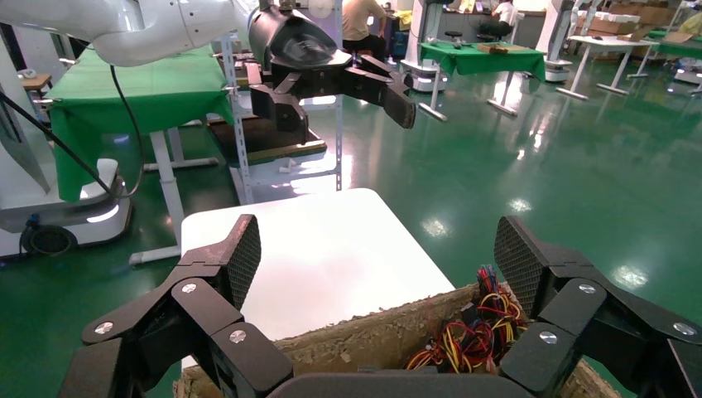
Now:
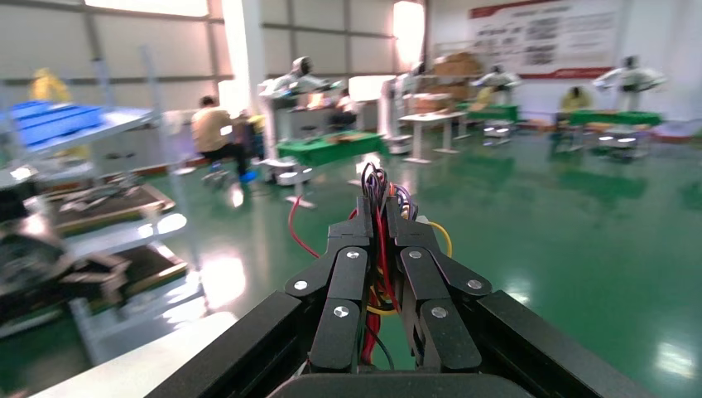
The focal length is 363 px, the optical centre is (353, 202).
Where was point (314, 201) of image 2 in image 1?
[445, 114]
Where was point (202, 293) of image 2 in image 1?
[337, 171]
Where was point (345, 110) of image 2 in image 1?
[501, 19]
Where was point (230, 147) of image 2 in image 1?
[371, 40]
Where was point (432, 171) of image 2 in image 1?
[585, 109]
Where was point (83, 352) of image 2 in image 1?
[233, 195]
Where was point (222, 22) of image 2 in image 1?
out of view
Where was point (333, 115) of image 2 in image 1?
[484, 23]
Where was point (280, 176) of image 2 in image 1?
[416, 79]
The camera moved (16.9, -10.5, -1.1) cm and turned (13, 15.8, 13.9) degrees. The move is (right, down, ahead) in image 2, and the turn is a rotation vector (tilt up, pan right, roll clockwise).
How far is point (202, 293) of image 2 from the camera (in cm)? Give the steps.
In image 1: (337, 171)
Lens distortion: small
With the camera's turn undone = (337, 171) rotated by (-13, -15.8, -13.9) degrees = (236, 272)
Disparity in x = 236 − 202 = 34 px
Pixels from centre = 236 − 353 = -117 px
Depth = (focal length × move right − pixels from centre × move ahead) ÷ disparity = (363 × 16.9 − (-117) × (-1.1)) ÷ 34 = (6134.7 − 128.7) ÷ 34 = 6006 ÷ 34 = 176.6 cm
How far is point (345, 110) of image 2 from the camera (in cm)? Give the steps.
In image 1: (501, 19)
Lens distortion: small
With the camera's turn undone = (501, 19) rotated by (-13, -15.8, -13.9) degrees = (355, 105)
Disparity in x = 355 − 345 = 10 px
Pixels from centre = 355 − 353 = 2 px
Depth = (focal length × move right − pixels from centre × move ahead) ÷ disparity = (363 × 16.9 − 2 × (-1.1)) ÷ 10 = (6134.7 − (-2.2)) ÷ 10 = 6136.9 ÷ 10 = 613.7 cm
